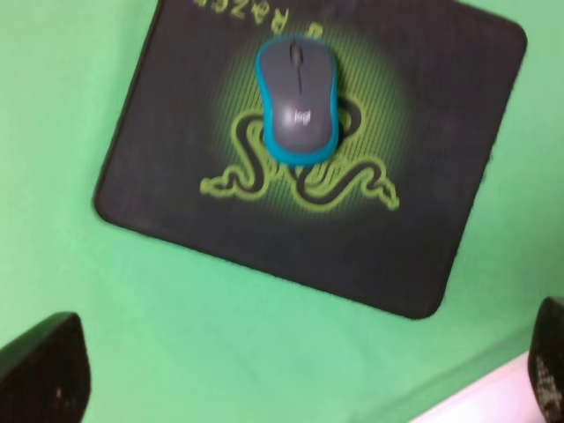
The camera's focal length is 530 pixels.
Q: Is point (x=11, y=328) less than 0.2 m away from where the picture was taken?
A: Nope
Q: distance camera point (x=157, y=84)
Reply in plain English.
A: The distance from the camera to point (x=157, y=84) is 40.6 cm.
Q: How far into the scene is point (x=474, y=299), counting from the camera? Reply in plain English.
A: Seen from the camera, point (x=474, y=299) lies at a depth of 43.4 cm.
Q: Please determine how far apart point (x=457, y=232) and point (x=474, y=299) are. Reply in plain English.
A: Measured in 3D, the distance from point (x=457, y=232) to point (x=474, y=299) is 5.7 cm.
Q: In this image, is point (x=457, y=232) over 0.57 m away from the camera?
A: Nope
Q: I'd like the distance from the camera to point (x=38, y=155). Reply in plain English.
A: Looking through the camera, point (x=38, y=155) is about 40.1 cm away.
